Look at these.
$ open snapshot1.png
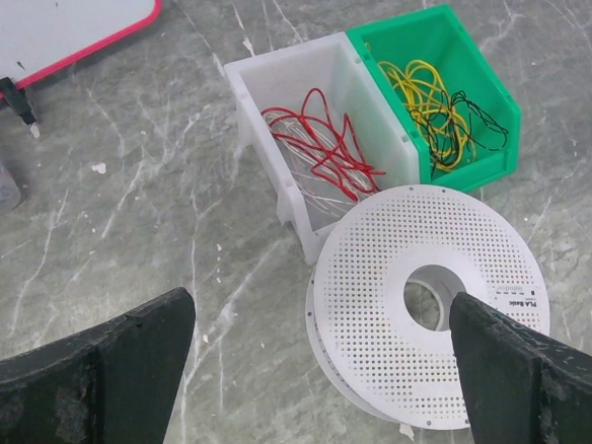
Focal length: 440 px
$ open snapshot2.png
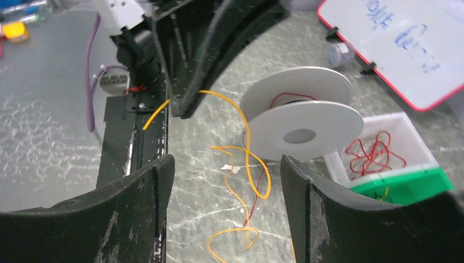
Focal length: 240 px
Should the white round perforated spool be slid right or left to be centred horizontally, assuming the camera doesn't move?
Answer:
Left
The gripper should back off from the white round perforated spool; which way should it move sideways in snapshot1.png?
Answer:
Left
